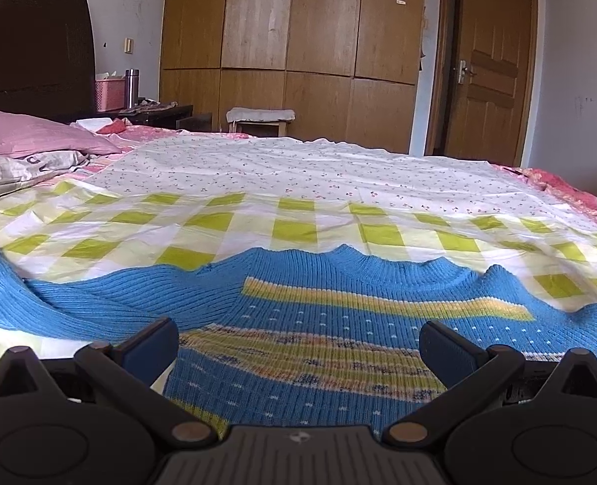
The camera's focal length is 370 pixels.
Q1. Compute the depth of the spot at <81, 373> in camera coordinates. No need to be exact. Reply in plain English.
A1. 79 millimeters or so.

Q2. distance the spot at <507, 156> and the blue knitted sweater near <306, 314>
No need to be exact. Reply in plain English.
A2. Close to 3119 millimeters.

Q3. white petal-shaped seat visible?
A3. No.

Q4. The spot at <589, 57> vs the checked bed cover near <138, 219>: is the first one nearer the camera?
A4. No.

